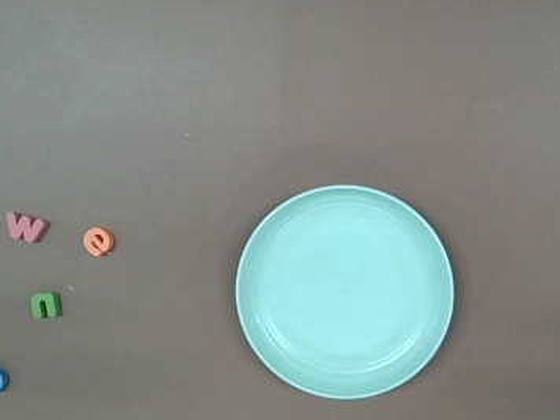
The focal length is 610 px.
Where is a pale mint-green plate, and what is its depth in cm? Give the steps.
Location: (345, 272)
Endpoints: (236, 292), (453, 292)
Size in the image = 453 − 236 = 217 px
Real size ≈ 19.8 cm
Depth = focal length × real size ÷ size in the image = 610 × 19.8 ÷ 217 = 55.7 cm
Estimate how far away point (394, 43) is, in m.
0.547
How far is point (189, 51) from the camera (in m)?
0.555
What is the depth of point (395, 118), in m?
0.555
